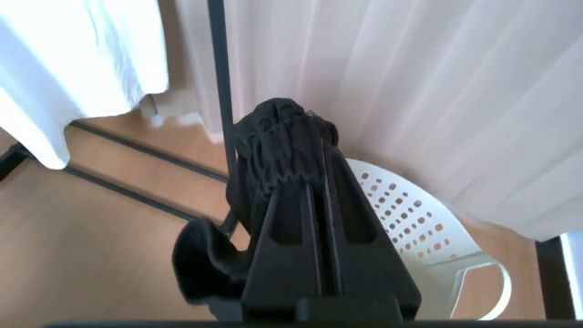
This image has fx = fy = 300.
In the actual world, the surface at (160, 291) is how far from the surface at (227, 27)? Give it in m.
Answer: Just about 0.704 m.
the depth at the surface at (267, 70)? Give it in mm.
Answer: Roughly 773 mm.
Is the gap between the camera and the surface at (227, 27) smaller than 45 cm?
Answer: nope
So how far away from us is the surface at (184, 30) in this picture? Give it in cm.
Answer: 73.6 cm or so.
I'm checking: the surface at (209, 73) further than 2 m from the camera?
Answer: nope
